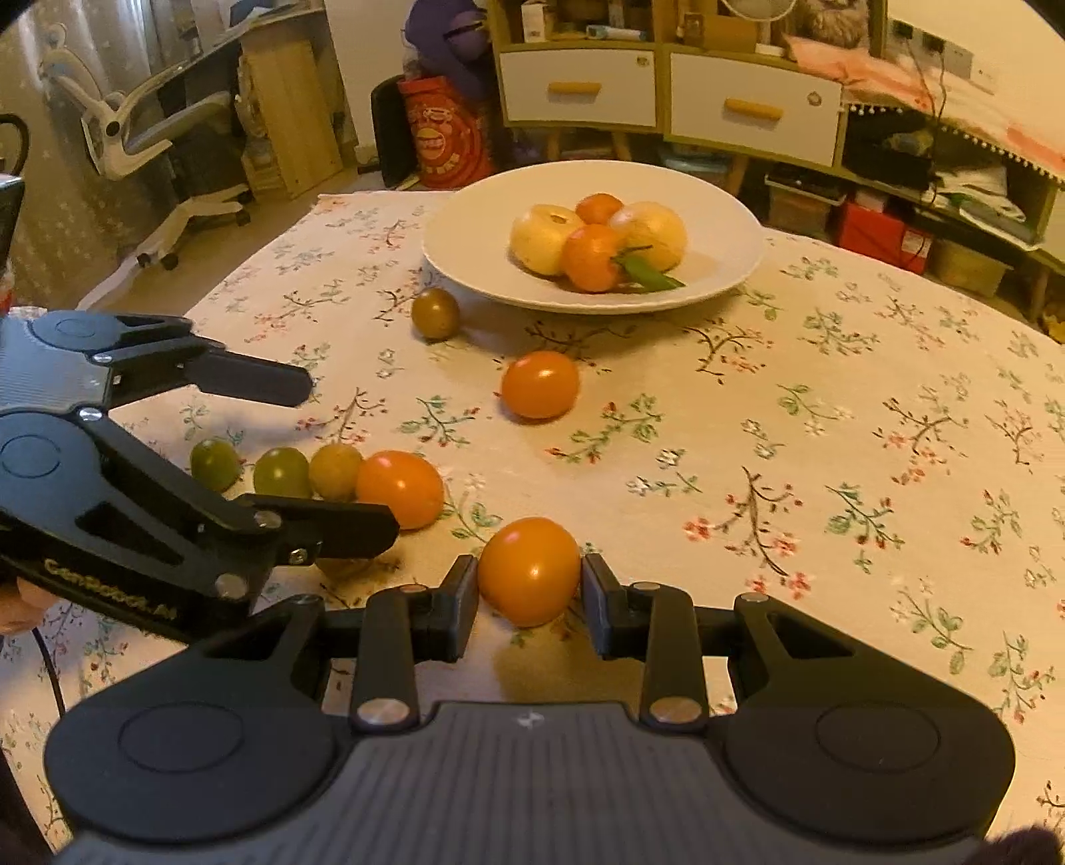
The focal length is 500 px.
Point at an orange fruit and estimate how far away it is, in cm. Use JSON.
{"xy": [530, 569], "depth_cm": 13.4}
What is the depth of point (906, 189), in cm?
68.3
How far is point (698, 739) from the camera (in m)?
0.05
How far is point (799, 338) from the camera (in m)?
0.24
